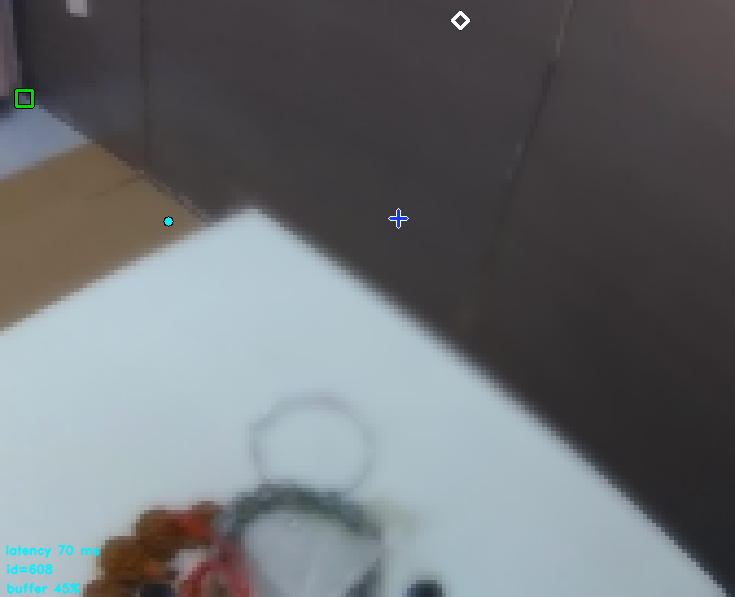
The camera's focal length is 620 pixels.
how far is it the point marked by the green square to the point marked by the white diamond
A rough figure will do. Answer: 1379 millimeters
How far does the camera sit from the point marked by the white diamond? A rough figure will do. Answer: 601 millimeters
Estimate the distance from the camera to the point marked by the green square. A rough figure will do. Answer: 1473 millimeters
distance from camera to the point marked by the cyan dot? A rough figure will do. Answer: 1093 millimeters
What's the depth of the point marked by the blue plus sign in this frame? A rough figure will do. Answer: 776 millimeters
